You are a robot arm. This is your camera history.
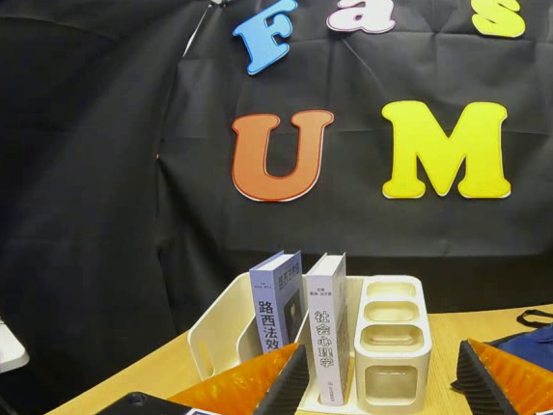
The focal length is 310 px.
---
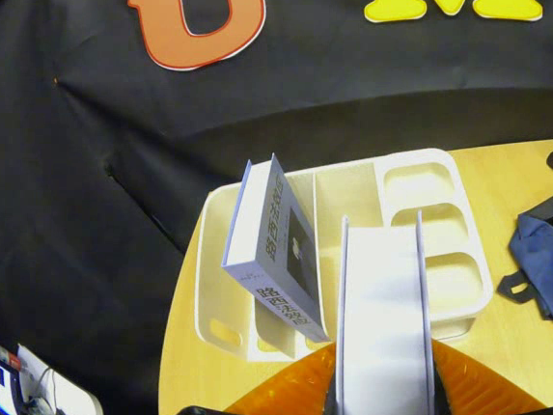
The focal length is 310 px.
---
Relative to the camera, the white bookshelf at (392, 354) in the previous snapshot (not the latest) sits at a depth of 30.4 centimeters.
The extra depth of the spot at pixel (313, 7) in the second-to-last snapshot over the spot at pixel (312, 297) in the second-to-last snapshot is 53.0 centimeters.
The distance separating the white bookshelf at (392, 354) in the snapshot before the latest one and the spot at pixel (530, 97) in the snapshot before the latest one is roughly 80.8 centimeters.
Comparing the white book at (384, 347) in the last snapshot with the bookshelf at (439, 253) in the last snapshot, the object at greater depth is the bookshelf.
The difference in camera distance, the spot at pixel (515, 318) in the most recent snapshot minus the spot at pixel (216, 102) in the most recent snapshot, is -31.7 centimeters.
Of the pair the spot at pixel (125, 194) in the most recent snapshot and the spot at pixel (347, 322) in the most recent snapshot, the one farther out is the spot at pixel (125, 194) in the most recent snapshot.
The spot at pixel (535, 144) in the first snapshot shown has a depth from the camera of 56.6 centimeters.
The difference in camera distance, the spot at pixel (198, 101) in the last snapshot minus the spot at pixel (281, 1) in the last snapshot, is 17.9 centimeters.
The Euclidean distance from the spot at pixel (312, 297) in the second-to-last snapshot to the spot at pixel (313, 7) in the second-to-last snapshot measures 105.4 centimeters.
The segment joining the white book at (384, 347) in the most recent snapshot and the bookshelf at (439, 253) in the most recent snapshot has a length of 22.2 centimeters.
